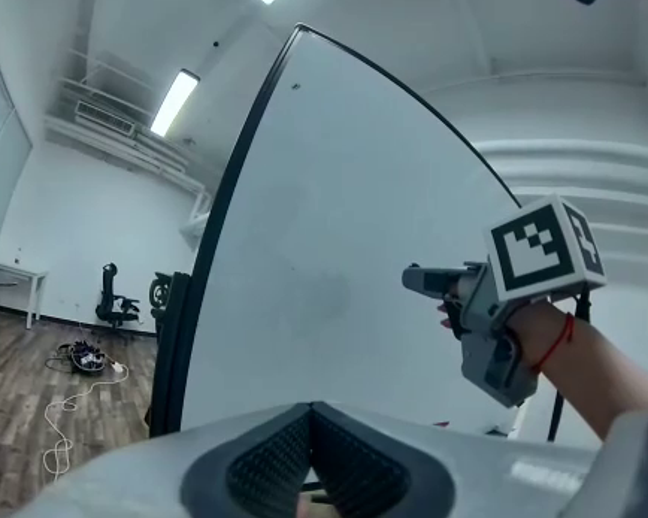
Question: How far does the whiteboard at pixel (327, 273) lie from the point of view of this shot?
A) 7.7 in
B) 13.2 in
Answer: B

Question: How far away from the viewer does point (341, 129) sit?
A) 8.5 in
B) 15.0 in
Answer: B

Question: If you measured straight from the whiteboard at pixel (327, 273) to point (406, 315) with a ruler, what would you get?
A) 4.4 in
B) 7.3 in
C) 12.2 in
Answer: B

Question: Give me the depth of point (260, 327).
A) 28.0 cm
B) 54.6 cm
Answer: A

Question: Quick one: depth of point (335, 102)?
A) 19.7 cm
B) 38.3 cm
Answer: B

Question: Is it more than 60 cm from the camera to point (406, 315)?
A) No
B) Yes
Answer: A

